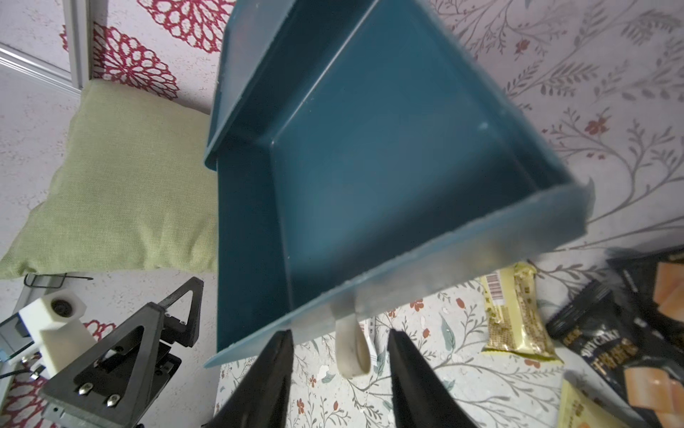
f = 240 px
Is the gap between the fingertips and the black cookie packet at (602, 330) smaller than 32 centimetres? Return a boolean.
true
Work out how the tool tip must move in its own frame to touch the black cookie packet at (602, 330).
right: 17.4 centimetres, down: 5.0 centimetres, forward: 4.7 centimetres
